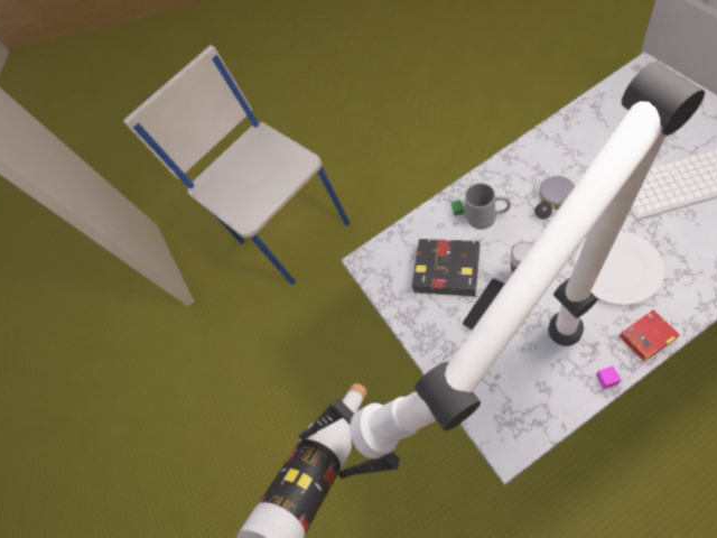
Looking at this photo, what's the depth of the box at 649,335?
99.7 cm.
Which is farther away in this picture, the block at 608,377 or the can at 556,191?
The can.
How far away from the viewer does the keyboard at 708,176 sit?
113.2 cm.
What's the camera depth reading for the point at 168,495?
200.7 cm.
what's the gap in depth from the point at 536,398 to the point at 82,443
118.7 cm.
checking depth order, the point at 260,506 or the point at 670,215 nearer the camera?
The point at 260,506.
Less than 400 cm from the camera: is that where the point at 531,121 is?
Yes.
